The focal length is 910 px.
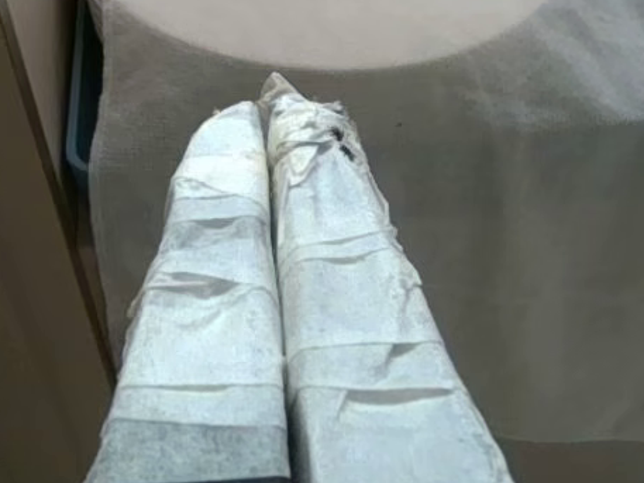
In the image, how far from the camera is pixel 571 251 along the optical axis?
1.391 ft

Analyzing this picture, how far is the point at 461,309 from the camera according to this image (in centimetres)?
44.3

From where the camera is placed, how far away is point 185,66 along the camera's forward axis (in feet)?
1.148

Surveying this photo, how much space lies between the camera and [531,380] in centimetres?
49.6

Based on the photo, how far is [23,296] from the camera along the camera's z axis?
45.7 centimetres

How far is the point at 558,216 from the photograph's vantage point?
0.406 metres

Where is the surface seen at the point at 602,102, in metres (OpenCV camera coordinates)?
(0.113, -0.058, 0.381)

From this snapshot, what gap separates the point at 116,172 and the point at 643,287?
0.847 feet

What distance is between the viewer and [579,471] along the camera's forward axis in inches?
24.31

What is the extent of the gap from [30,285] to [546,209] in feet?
0.831

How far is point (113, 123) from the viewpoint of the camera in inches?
13.81

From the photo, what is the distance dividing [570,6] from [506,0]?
2.9cm

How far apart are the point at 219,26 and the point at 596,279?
215mm

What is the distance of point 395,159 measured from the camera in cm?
37.4

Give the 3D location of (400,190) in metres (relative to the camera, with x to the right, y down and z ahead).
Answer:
(0.032, -0.022, 0.386)

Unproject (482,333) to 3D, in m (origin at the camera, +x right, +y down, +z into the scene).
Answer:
(0.077, 0.044, 0.459)
